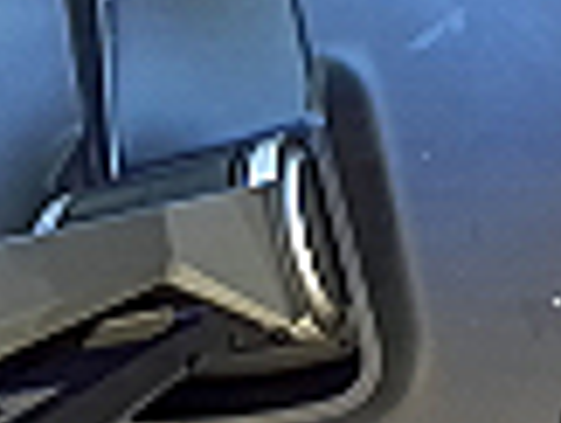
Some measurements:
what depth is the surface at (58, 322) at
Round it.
21 centimeters
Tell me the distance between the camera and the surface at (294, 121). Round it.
46 centimeters
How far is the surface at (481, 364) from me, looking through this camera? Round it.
38 centimeters
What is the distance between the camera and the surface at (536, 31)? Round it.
38 centimeters
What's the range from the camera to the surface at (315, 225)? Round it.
37 centimeters
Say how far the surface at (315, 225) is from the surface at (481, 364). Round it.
13 centimeters
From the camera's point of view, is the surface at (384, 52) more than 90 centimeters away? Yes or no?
no
